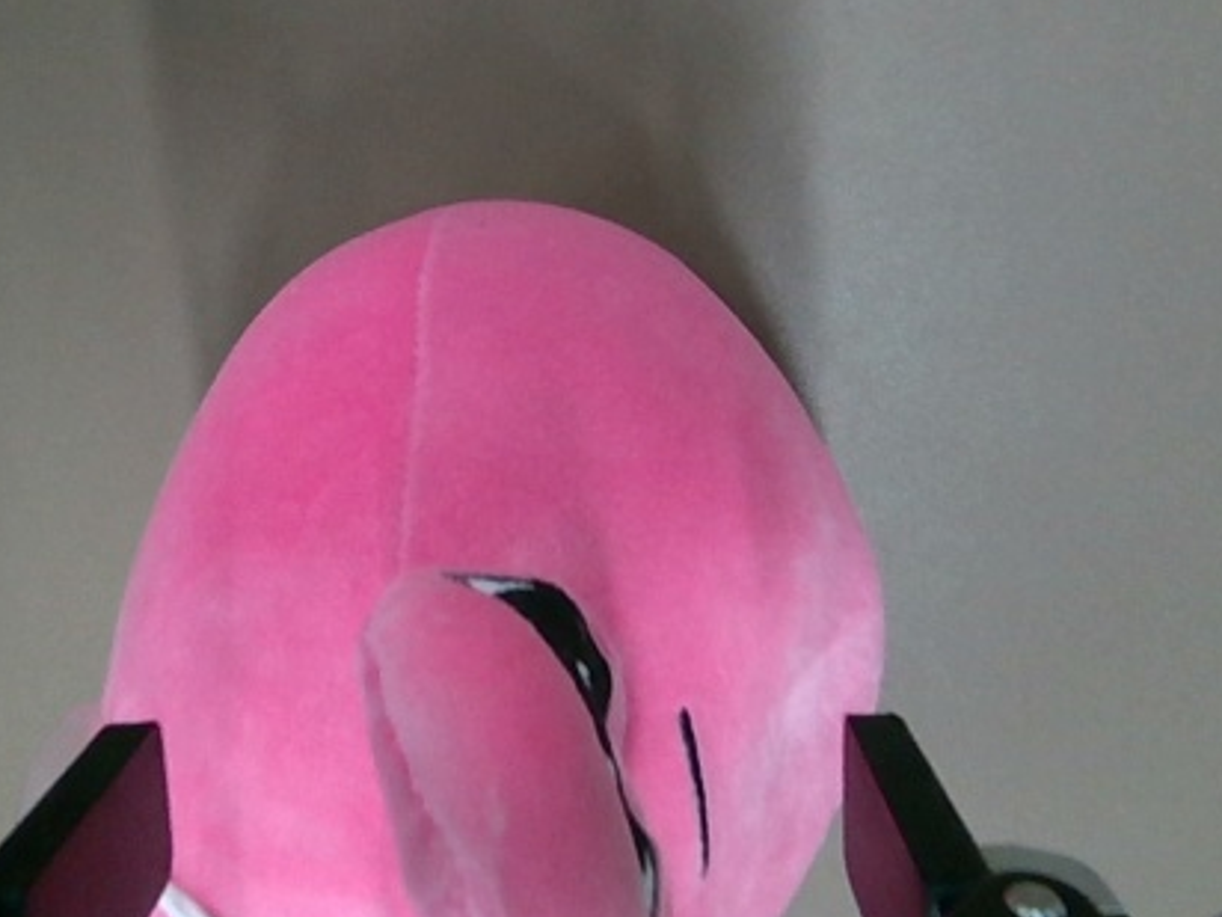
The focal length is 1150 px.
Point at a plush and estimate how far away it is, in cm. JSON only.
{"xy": [499, 633], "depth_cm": 14.7}
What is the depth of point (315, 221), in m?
0.297
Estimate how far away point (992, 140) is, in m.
0.279
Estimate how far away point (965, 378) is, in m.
0.291
